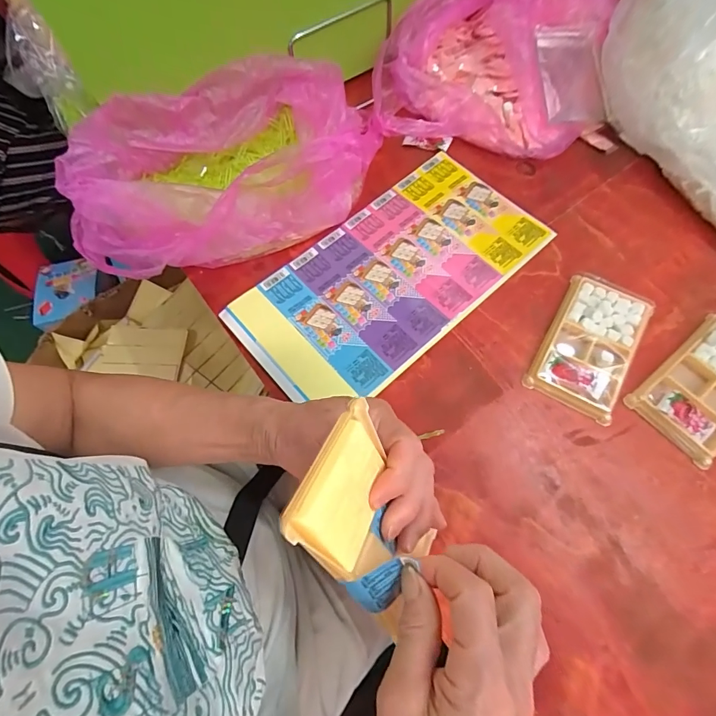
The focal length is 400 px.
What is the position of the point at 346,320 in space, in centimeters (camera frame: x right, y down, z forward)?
(-1.1, -3.9, 42.1)

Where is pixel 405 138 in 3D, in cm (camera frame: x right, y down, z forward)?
(6.0, -27.5, 50.9)

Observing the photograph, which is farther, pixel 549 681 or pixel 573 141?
pixel 573 141

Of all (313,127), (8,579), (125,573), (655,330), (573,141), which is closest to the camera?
(8,579)

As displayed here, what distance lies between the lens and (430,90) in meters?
0.522

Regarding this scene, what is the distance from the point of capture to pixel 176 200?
41.9 cm

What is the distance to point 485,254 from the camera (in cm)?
44.5

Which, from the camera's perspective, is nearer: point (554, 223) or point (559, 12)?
point (554, 223)

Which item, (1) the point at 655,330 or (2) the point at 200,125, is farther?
(2) the point at 200,125

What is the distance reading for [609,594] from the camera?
31.5 centimetres

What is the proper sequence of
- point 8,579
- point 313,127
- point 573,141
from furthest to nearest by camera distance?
point 573,141
point 313,127
point 8,579

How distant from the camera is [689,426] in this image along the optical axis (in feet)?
1.152

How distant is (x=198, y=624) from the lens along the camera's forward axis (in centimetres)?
25.6

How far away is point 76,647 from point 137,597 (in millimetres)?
35

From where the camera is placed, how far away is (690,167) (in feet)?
1.331

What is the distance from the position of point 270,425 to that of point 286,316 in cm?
16.6

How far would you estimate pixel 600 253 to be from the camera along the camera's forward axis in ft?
1.441

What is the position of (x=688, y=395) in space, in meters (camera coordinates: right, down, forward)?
(0.293, 0.033, 0.359)

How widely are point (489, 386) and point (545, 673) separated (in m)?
0.224

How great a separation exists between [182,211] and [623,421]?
475mm

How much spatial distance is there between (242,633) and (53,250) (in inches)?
48.47

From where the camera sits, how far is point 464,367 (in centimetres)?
39.7

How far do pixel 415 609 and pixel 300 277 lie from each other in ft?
1.099
